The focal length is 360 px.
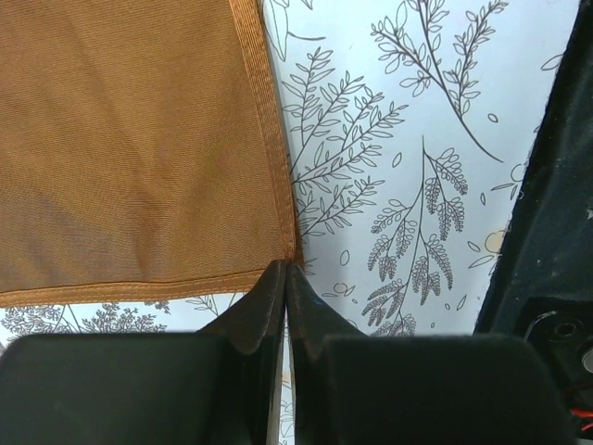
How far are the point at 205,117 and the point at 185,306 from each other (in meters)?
0.096

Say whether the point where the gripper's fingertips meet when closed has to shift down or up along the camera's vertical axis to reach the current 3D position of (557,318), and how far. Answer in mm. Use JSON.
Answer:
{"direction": "down", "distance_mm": 23}

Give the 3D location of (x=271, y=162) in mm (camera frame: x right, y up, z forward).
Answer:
(-7, 24, 137)

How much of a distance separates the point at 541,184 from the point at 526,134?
0.080 ft

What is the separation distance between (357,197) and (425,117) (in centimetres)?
3.7

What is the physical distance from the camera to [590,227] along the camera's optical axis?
14.0 cm

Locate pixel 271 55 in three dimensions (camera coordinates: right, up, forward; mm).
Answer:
(-6, 57, 120)

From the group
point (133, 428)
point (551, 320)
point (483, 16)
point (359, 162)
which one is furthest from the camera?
point (551, 320)

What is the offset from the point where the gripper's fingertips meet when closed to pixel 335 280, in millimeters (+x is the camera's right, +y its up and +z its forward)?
(22, -6, 13)

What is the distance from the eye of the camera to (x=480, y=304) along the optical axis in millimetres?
160

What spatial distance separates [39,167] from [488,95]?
17.4 cm

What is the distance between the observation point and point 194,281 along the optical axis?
0.170 m

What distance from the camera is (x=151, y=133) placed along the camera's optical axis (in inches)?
5.40

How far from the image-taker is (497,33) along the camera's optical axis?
110mm

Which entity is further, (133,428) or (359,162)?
(359,162)

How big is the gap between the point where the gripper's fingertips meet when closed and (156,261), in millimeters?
63

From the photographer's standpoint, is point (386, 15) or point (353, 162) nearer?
point (386, 15)

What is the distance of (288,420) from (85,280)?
0.465ft

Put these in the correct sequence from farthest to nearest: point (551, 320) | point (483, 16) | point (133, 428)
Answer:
point (551, 320) > point (483, 16) > point (133, 428)

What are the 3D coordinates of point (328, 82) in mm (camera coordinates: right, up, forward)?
(13, 48, 122)

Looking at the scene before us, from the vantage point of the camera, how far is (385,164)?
0.134 m

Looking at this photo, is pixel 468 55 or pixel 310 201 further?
pixel 310 201

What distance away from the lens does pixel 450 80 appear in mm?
118

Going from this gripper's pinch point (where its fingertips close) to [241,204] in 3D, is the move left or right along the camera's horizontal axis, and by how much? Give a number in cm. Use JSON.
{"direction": "left", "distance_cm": 1.8}

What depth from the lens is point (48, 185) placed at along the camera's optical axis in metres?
0.154

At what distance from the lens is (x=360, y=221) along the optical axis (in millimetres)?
147

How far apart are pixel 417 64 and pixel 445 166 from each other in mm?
37
